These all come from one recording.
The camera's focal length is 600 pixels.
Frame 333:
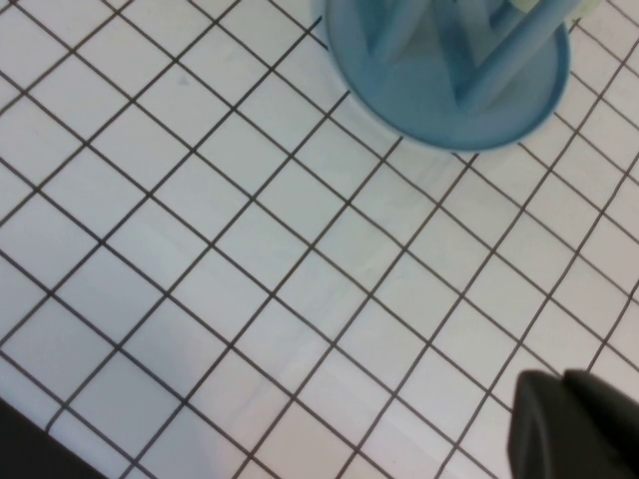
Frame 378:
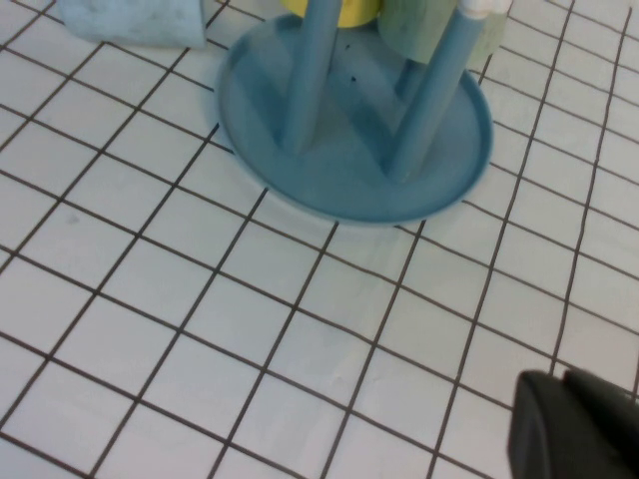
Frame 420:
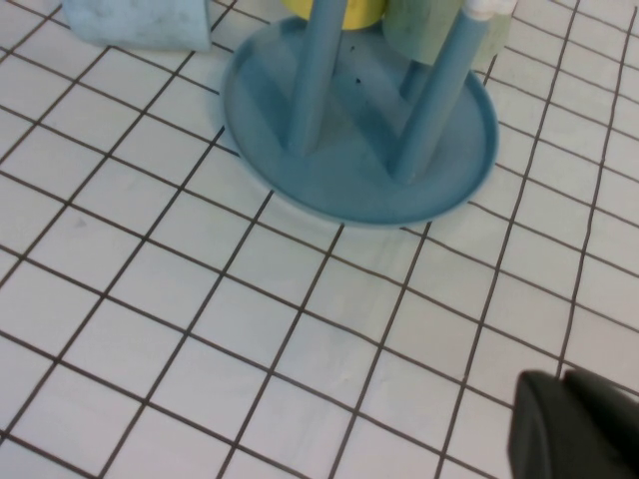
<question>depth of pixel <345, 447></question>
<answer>About 30.3 centimetres.</answer>
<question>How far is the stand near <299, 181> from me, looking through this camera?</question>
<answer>I'd say 37.6 centimetres.</answer>
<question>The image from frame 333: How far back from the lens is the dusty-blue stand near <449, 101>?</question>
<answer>Its depth is about 43.0 centimetres.</answer>
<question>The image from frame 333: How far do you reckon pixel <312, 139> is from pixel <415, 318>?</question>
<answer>Just about 13.6 centimetres.</answer>
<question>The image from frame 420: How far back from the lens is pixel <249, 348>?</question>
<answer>The depth is 32.0 centimetres.</answer>
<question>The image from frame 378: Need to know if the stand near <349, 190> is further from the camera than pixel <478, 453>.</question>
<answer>yes</answer>
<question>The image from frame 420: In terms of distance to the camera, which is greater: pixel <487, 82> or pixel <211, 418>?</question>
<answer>Pixel <487, 82> is deeper.</answer>
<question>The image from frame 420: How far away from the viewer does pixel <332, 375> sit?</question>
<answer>Roughly 32.0 centimetres.</answer>
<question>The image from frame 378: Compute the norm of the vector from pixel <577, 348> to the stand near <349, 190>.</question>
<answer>Roughly 16.3 centimetres in a straight line.</answer>
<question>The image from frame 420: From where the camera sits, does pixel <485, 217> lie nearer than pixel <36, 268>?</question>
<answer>no</answer>
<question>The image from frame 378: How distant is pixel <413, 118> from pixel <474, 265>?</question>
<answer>9.6 centimetres</answer>
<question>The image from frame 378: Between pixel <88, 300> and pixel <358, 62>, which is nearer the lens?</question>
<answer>pixel <88, 300></answer>
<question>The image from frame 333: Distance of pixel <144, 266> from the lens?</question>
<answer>Around 36.0 centimetres.</answer>
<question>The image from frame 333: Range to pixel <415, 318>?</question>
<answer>Looks like 38.9 centimetres.</answer>
